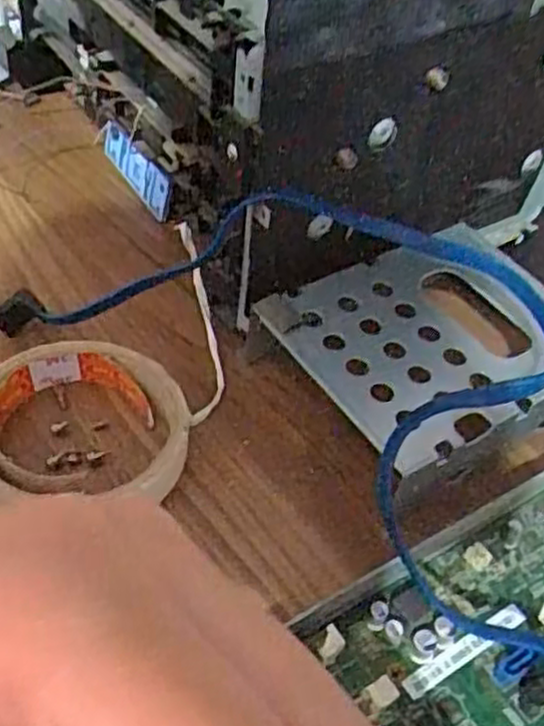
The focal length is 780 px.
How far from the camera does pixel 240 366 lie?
37.4 cm

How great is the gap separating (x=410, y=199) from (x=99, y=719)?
0.33 m

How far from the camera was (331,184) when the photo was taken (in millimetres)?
338

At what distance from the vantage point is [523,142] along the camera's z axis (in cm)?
40.4

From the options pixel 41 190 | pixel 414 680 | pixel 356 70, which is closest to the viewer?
pixel 414 680

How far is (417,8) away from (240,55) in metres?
0.08

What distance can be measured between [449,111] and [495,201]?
0.09 m

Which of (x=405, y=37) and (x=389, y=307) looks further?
(x=389, y=307)

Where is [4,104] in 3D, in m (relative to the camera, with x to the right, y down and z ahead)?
(-0.176, -0.170, 0.510)

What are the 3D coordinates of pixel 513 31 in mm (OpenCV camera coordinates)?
(105, -144, 342)

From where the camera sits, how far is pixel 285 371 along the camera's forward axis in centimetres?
36.9

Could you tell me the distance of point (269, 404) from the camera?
0.36 m

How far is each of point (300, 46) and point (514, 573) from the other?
8.40 inches

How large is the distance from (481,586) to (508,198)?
230 millimetres

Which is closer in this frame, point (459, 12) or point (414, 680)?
point (414, 680)

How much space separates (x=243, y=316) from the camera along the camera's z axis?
1.194ft

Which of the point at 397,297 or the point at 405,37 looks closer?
the point at 405,37

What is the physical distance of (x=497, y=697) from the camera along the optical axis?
0.27m

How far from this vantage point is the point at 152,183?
438mm

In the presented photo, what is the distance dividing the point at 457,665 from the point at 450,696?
0.01 metres

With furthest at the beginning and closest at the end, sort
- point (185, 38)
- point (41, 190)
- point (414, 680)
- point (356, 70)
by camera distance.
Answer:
point (41, 190), point (185, 38), point (356, 70), point (414, 680)

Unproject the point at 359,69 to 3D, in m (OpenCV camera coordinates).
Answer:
(0.035, -0.116, 0.310)

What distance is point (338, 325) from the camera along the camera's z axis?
342 millimetres
